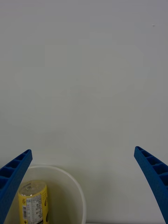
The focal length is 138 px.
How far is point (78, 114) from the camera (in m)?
0.296
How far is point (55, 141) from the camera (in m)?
0.321
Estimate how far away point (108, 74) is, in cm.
27.9
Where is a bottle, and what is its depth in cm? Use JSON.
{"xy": [33, 204], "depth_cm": 30.0}
